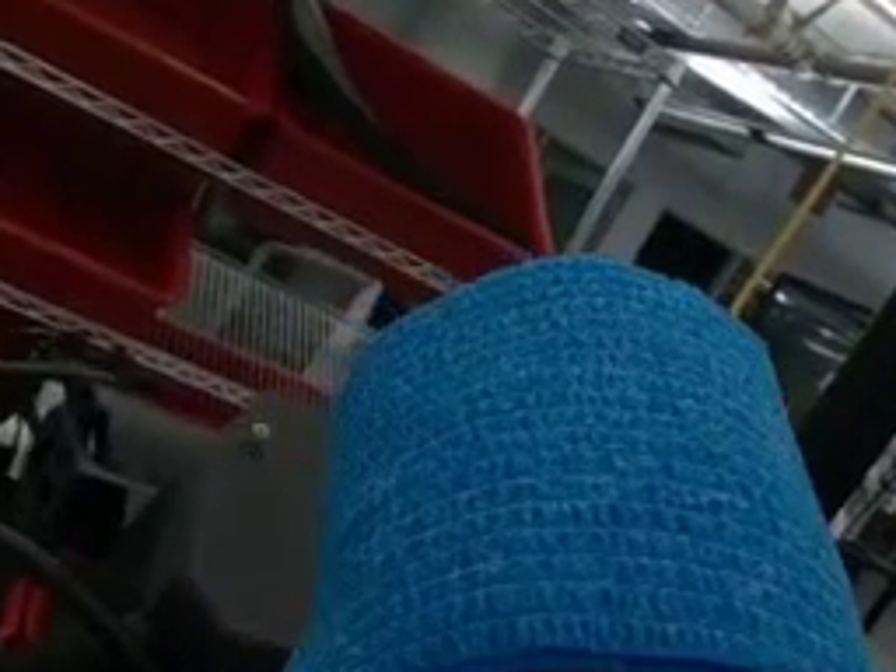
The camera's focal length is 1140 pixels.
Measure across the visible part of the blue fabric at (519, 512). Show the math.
True span ~ 5.1 cm
Edge pixels: (333, 450), (860, 627)
Span in the image = sqrt((860 - 333)**2 + (627 - 450)**2) = 556 px
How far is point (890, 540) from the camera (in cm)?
518.2
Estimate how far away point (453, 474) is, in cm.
10.2
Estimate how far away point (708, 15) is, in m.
4.720
